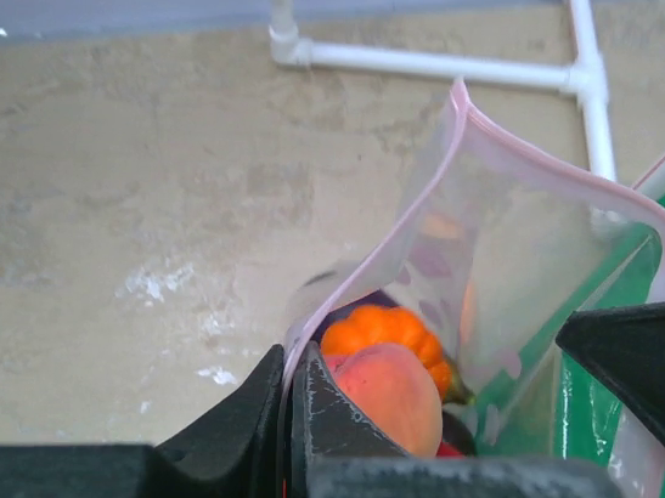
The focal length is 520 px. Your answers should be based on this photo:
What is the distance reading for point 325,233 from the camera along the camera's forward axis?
545mm

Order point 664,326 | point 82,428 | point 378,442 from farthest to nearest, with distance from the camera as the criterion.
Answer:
point 82,428 → point 664,326 → point 378,442

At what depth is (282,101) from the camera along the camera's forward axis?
0.618 metres

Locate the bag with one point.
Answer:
[530,258]

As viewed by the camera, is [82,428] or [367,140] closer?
[82,428]

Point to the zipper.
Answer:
[579, 180]

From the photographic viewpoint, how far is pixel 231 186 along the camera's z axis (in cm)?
56.7

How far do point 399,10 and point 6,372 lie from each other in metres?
0.619

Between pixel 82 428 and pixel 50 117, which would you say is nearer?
pixel 82 428

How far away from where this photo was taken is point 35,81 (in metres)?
0.620

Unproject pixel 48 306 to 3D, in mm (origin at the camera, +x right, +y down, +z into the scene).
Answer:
(-279, 57, 502)

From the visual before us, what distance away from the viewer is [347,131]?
1.973 ft

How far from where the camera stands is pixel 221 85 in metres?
0.625

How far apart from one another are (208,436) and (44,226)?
1.777 feet

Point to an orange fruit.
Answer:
[384, 328]

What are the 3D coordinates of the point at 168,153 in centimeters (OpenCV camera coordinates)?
(-18.4, -10.6, 58.2)

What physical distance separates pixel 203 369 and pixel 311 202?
206 millimetres

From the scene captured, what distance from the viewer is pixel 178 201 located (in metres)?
0.557

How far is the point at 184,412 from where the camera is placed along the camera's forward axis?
1.526 ft

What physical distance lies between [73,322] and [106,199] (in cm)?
13.7
